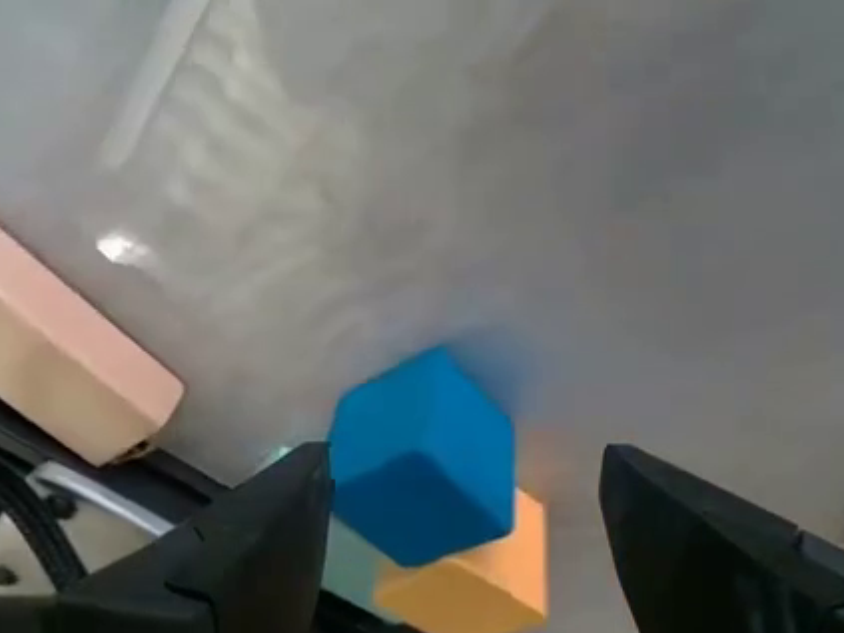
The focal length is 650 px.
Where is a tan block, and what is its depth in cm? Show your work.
Pixel: (469, 598)
Opposite edges: (406, 621), (546, 548)
Size in pixels = sqrt((546 - 406)^2 + (621 - 548)^2) = 158 px
Real size: about 3.7 cm
Depth = focal length * real size / size in pixels = 650 * 3.7 / 158 = 15.2 cm
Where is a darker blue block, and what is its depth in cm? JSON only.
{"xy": [420, 432], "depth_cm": 11.9}
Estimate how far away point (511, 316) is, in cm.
13.0
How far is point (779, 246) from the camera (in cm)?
11.1
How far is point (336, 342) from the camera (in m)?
0.142
